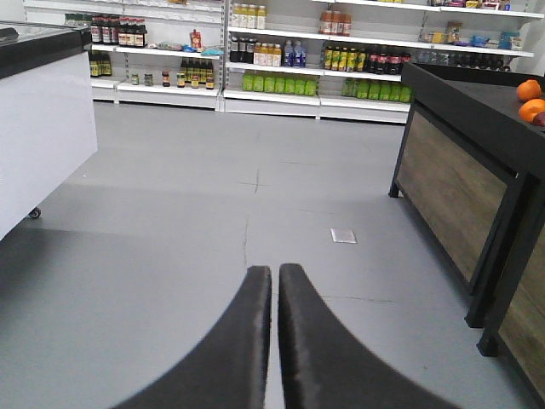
- Give me the depth of the white freezer at (43, 128). I need it in m. Digits only.
= 1.40
- Which one is closer to the lens, the spot at (120, 244) or the spot at (161, 104), in this image?
= spot at (120, 244)
- In the actual world, the wood-panelled counter at (451, 188) is how far from the white freezer at (43, 128) (m)? Digits only.
= 1.54
- In this image, which is closer: the wood-panelled counter at (451, 188) or the spot at (245, 164)?
= wood-panelled counter at (451, 188)
- Tell me the distance from the viewpoint to the spot at (393, 337). I need it in m. Digits only.
= 1.44
- how far behind the spot at (479, 190), depth-wise, is the spot at (94, 247) (m)? Digits only.
= 0.26
- Distance, the spot at (245, 164) to the spot at (471, 200) (m)? Digits only.
= 1.51
